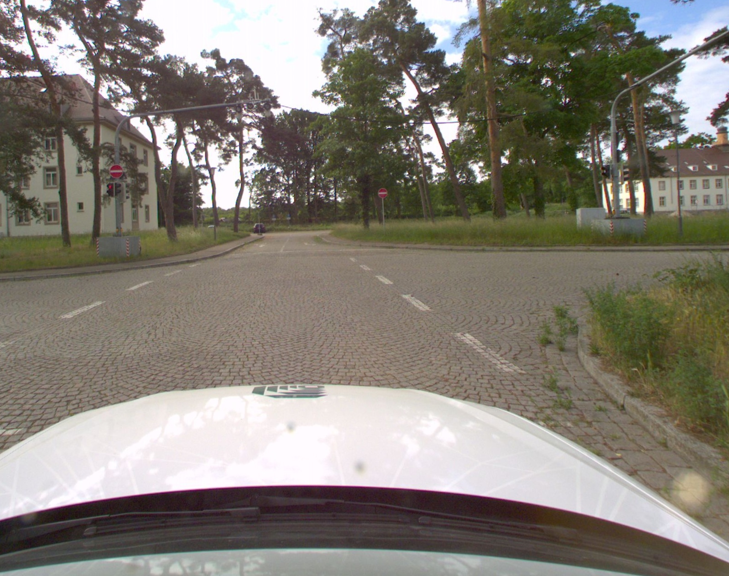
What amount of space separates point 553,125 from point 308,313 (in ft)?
97.4

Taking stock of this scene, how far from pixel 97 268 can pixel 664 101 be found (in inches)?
2228

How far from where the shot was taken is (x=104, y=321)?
671 cm

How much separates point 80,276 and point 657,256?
62.0 feet

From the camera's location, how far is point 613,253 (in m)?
17.9

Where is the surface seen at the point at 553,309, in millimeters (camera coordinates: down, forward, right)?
(261, 7390, 2717)

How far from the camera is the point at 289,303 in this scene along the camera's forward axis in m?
8.15

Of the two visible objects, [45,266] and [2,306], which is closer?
[2,306]

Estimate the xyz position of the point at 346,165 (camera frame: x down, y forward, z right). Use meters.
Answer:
(-8.10, 29.33, -1.28)

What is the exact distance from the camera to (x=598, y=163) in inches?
2250

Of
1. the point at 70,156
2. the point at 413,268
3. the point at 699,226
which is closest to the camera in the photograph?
the point at 413,268

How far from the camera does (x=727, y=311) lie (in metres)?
4.90

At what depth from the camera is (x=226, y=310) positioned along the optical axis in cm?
748

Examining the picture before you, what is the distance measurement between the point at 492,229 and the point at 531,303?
15.9 meters

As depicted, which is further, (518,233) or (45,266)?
(518,233)

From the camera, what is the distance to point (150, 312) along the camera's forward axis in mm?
7408

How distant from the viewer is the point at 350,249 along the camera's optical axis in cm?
2370

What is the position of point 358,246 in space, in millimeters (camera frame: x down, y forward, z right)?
(-2373, 26140, -526)

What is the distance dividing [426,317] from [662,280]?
4293 mm

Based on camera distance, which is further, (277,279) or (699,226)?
(699,226)

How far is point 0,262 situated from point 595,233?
25.6 m

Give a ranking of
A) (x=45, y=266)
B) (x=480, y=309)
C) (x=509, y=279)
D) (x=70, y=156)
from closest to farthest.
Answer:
1. (x=480, y=309)
2. (x=509, y=279)
3. (x=45, y=266)
4. (x=70, y=156)

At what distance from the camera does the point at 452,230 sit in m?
24.7
